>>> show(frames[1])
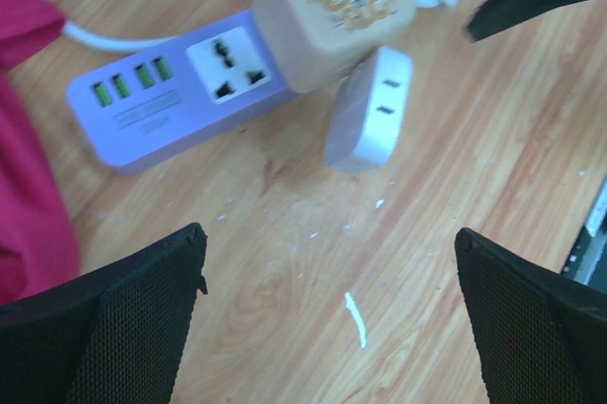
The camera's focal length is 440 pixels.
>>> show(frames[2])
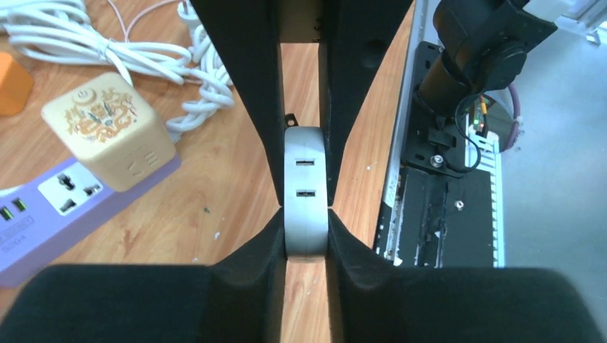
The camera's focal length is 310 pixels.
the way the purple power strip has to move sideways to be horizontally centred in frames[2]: right.
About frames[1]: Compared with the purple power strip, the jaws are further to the right in the image.
